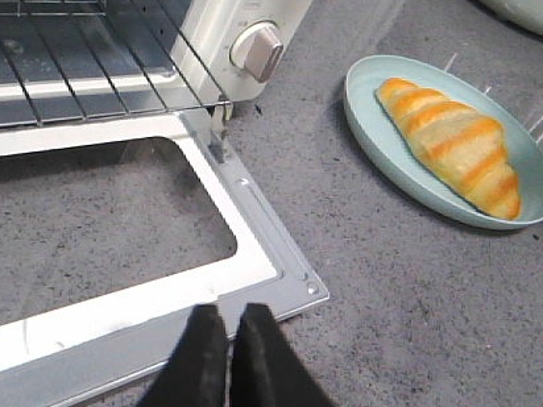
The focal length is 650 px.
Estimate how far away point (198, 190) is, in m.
0.404
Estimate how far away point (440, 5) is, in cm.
76.6
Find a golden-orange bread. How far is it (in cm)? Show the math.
Location: (451, 137)
Edge pixels: (385, 80), (518, 191)
Apparent size = √((518 − 385)² + (191 − 80)²) = 173 px
Physical size ≈ 14.1 cm
Distance = focal length × physical size / apparent size = 650 × 14.1 / 173 = 53.0 cm
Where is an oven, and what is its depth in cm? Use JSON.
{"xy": [108, 49], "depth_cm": 43.0}
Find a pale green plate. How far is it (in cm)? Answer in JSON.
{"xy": [372, 127], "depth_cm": 52.5}
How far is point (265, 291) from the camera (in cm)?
32.5
